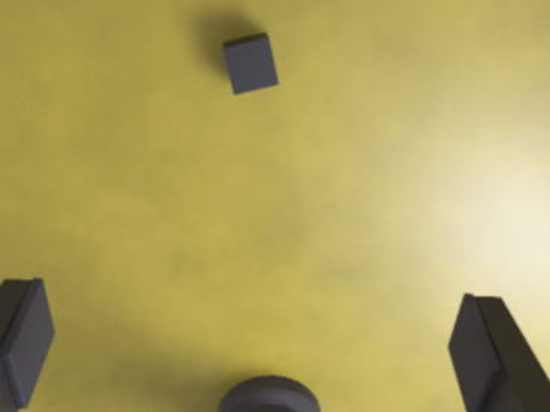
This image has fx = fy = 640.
[request] Find the distance between the spot at x=353, y=23 and the camera. (Unit: cm)
[reply] Around 42.0 cm
[request] What's the distance from my viewpoint to the cube at x=251, y=63, in cm?
[reply] Around 39.6 cm
[request] Next, the distance between the spot at x=292, y=140 and the cube at x=251, y=63. (Unit: cm)
[reply] Around 7.1 cm
